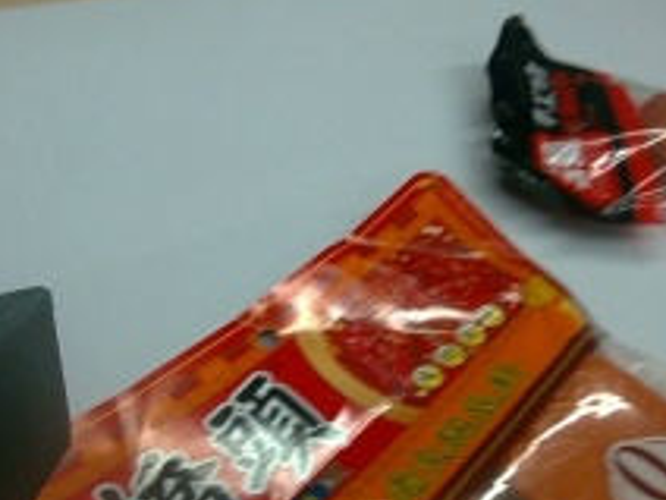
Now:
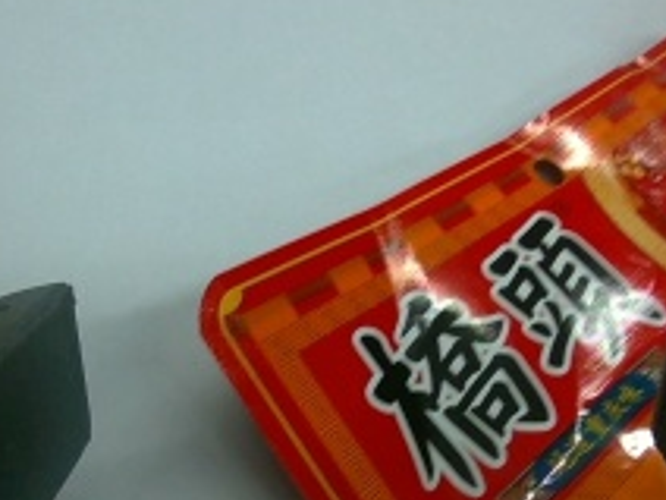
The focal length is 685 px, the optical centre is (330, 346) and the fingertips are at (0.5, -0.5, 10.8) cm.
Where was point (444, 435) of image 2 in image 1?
out of view
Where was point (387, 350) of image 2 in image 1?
[123, 497]
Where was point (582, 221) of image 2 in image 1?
[291, 373]
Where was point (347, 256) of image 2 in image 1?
[94, 434]
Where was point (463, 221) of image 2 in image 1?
[192, 391]
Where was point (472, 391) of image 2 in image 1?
out of view
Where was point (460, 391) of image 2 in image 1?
out of view
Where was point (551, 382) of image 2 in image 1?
out of view
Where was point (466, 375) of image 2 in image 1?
out of view
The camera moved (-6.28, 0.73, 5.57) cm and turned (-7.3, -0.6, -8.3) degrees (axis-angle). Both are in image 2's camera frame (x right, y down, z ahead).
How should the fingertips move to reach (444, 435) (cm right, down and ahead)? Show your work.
In image 1: out of view, so can't triangulate
Depth: about 11.4 cm
Right of the camera = (x - centre x) * depth / focal length = (444 - 330) * 11.4 / 685 = 1.9 cm
Down from the camera = (y - centre y) * depth / focal length = (435 - 346) * 11.4 / 685 = 1.5 cm
From the fingertips = (right, down, depth) - fingertips = (1.9, 1.5, 11.4) - (0.5, -0.5, 10.8) = (1.4, 2.0, 0.6) cm
Between the fingers? no
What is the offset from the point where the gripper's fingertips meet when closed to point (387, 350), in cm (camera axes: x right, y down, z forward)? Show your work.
In image 1: (123, 497)
Lens distortion: small
Corrected for the turn = (123, 497) rotated by (7.3, 0.6, 8.3) degrees = (121, 377)
Shift in x = 121 - 387 = -266 px
Pixels from centre = 121 - 330 = -209 px
Depth = (focal length * move right - pixels from centre * move ahead) / shift = (685 * (-6.28) - (-209) * 5.57) / (-266) = (-4301.8 - (-1164.13)) / (-266) = -3137.67 / (-266) = 11.8 cm
Right of the camera = (x - centre x) * depth / focal length = (387 - 330) * 11.8 / 685 = 1.0 cm
Down from the camera = (y - centre y) * depth / focal length = (350 - 346) * 11.8 / 685 = 0.1 cm
From the fingertips = (right, down, depth) - fingertips = (1.0, 0.1, 11.8) - (0.5, -0.5, 10.8) = (0.5, 0.6, 1.0) cm
Between the fingers? maybe
